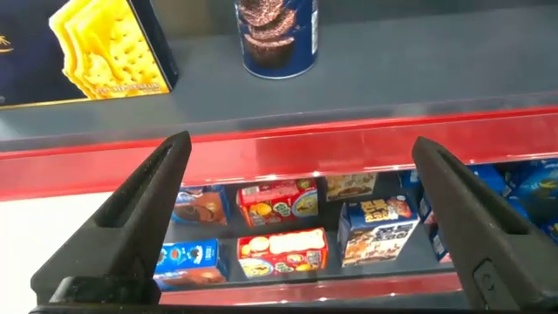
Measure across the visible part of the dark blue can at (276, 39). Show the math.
True size ≈ 6.1 cm
Edge pixels: (241, 39), (316, 39)
Size in the image = 316 - 241 = 75 px
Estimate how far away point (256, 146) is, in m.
0.212
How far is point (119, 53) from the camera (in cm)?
21.1
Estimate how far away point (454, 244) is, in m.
0.094
